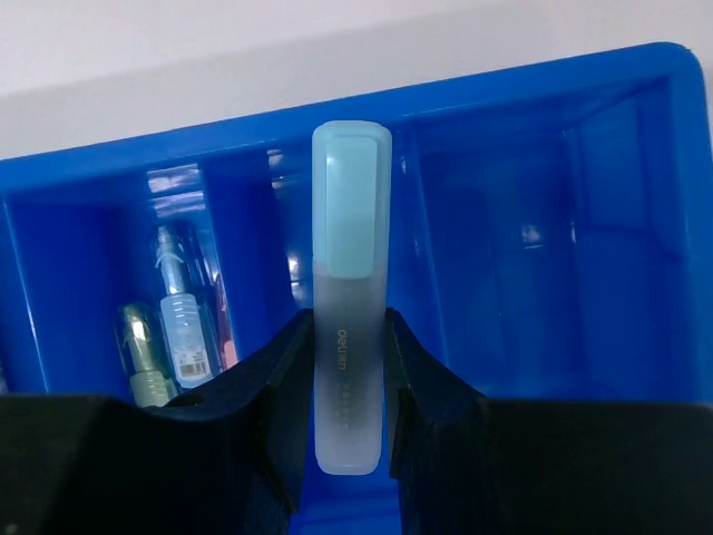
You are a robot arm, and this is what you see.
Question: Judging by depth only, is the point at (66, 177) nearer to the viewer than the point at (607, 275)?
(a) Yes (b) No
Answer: a

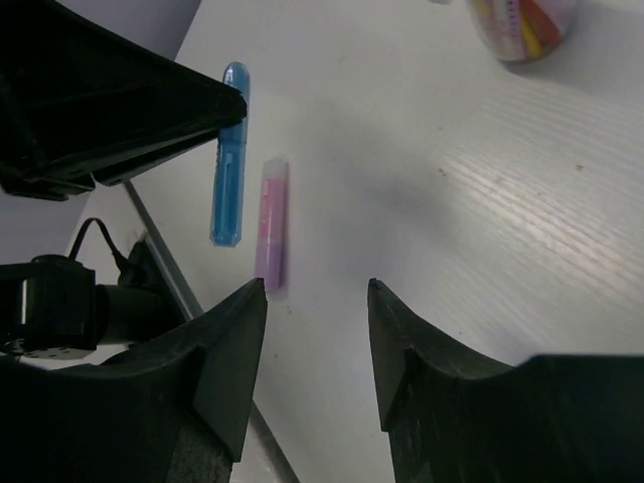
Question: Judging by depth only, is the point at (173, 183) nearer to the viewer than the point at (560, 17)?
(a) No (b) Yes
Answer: a

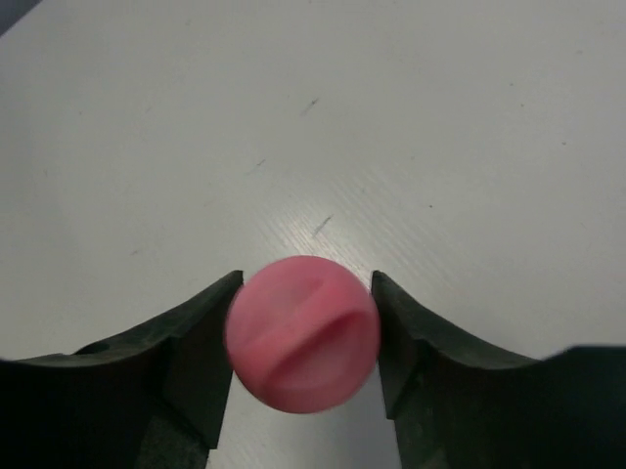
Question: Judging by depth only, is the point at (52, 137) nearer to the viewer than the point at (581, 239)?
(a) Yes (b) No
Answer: b

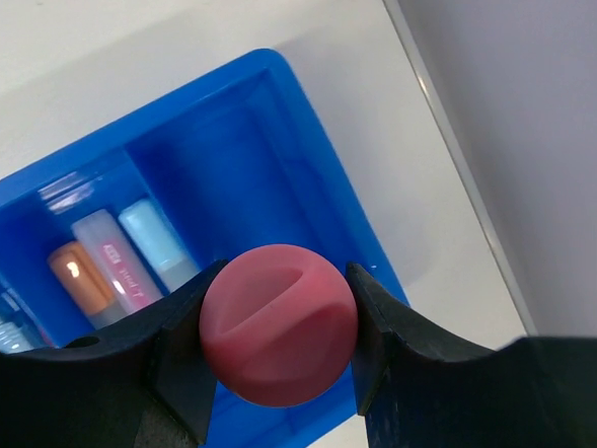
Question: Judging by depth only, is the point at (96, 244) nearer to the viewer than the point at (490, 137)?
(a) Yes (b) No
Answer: a

